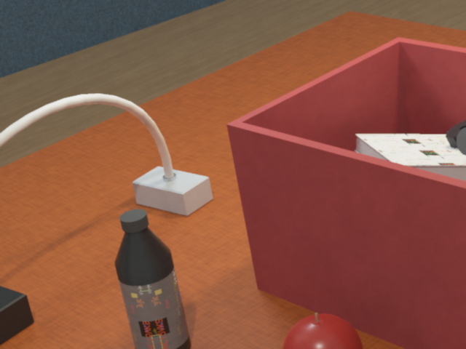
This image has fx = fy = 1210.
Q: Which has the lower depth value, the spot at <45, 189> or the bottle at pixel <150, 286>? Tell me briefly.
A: Going with the bottle at pixel <150, 286>.
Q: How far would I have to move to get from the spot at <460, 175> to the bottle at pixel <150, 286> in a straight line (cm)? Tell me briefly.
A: About 35 cm.
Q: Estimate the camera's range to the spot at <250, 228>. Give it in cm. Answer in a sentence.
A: I'd say 144 cm.
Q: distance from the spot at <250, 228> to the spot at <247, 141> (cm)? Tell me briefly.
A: Looks like 12 cm.
